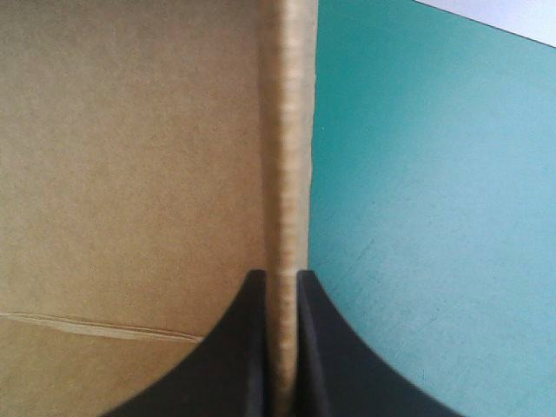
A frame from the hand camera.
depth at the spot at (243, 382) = 0.068 metres.
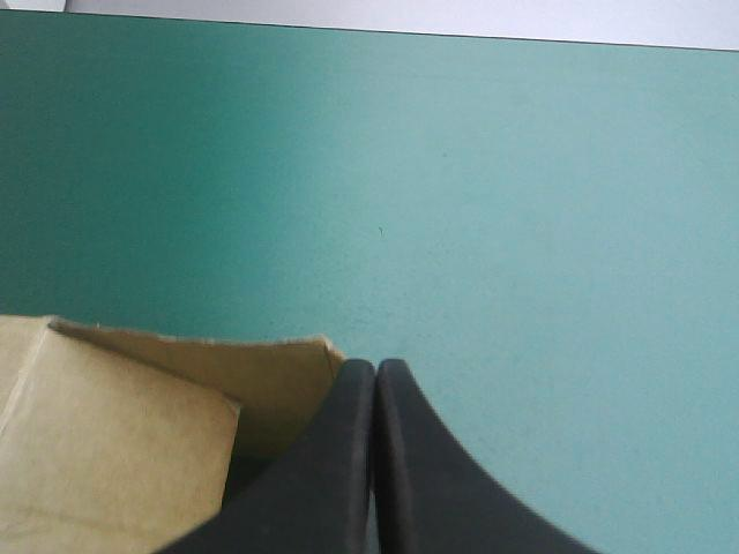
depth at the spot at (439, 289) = 0.415 metres.
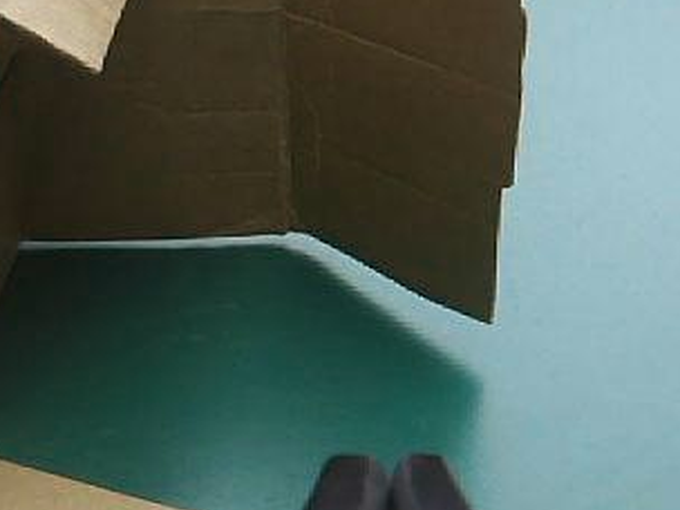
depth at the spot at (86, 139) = 0.390 metres.
